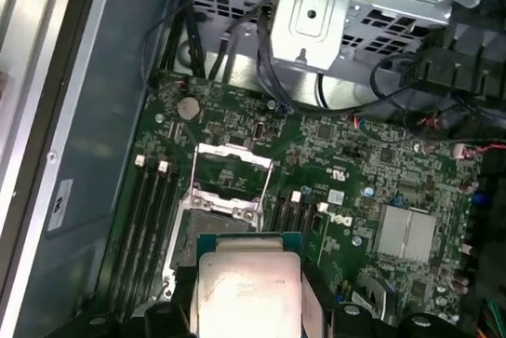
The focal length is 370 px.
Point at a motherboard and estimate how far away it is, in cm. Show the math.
Pixel: (378, 209)
Edge pixels: (128, 174), (465, 225)
Apparent size = √((465 − 128)² + (225 − 174)²) = 341 px
Real size ≈ 29.9 cm
Depth = focal length × real size / apparent size = 370 × 29.9 / 341 = 32.4 cm
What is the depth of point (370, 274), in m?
0.288
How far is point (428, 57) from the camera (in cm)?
25.7
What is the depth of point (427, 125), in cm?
32.2
